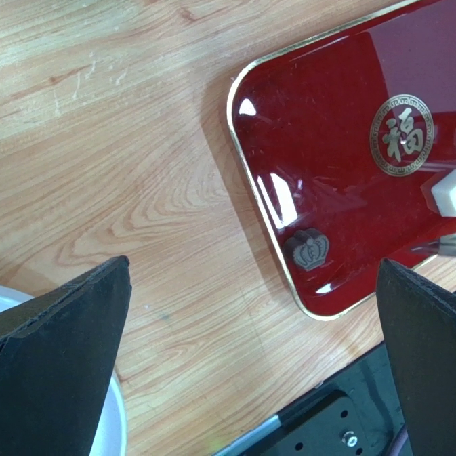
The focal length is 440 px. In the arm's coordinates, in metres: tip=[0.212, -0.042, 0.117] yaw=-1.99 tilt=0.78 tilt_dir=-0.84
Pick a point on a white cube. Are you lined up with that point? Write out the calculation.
White cube: pixel (454, 192)
Going straight down, the gripper lands at: (180, 216)
Gap right in the picture ≈ 0.191 m
Gap up in the picture ≈ 0.009 m
Picture right, in the arm's axes = (cos(yaw), sin(yaw)) = (cos(-1.99), sin(-1.99)) = (-0.407, -0.913)
Picture up, in the arm's axes = (-sin(yaw), cos(yaw)) = (0.913, -0.407)
Move = gap right × picture right + gap up × picture up = 0.191 × (-0.407, -0.913) + 0.009 × (0.913, -0.407) = (-0.070, -0.178) m
Goal = tip + move = (0.212, -0.042) + (-0.070, -0.178) = (0.142, -0.220) m
Length of the move = √((-0.070)² + (-0.178)²) = 0.191 m
Lined up (within 0.02 m)? 0.191 ≥ 0.02, so no
